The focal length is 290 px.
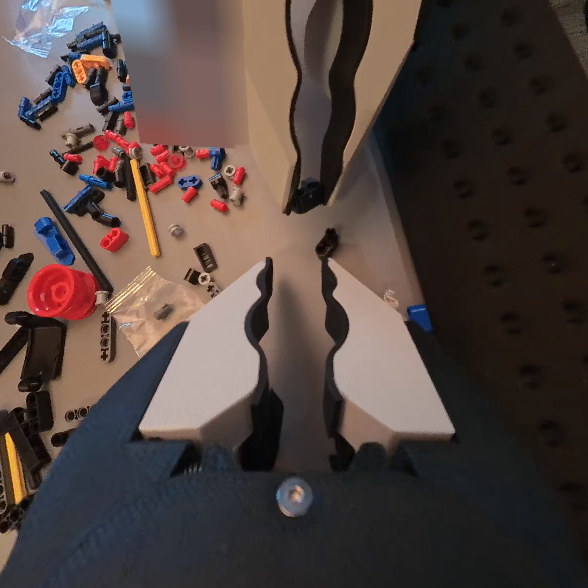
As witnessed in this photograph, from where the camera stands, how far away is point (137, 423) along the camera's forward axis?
6.5 cm

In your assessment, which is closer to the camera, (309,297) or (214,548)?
(214,548)

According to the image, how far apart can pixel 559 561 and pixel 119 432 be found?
3.20 inches

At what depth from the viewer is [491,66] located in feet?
0.473

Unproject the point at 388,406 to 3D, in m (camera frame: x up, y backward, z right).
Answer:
(-0.026, -0.068, 0.022)

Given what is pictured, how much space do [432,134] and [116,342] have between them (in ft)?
0.681

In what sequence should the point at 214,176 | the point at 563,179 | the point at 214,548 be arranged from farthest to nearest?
the point at 214,176 > the point at 563,179 > the point at 214,548

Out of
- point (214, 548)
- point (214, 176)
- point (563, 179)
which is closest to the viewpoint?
point (214, 548)

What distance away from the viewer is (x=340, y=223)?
0.539ft

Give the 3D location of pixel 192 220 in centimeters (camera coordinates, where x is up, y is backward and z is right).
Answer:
(4.6, -18.3, -6.2)

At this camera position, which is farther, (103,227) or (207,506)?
(103,227)

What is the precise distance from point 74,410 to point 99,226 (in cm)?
11.3

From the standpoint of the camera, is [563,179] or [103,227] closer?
[563,179]

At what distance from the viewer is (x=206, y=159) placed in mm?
189

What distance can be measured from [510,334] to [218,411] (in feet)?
0.394

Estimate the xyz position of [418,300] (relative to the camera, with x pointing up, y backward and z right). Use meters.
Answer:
(-0.003, -0.149, 0.064)

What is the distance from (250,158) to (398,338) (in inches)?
5.87

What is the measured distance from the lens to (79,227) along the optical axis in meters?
0.197

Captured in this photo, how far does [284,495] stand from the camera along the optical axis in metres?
0.051

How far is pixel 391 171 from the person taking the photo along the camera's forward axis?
0.502ft

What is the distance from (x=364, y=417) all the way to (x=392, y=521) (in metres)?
0.021

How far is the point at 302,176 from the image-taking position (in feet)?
0.572

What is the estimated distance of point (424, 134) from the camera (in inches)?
5.69
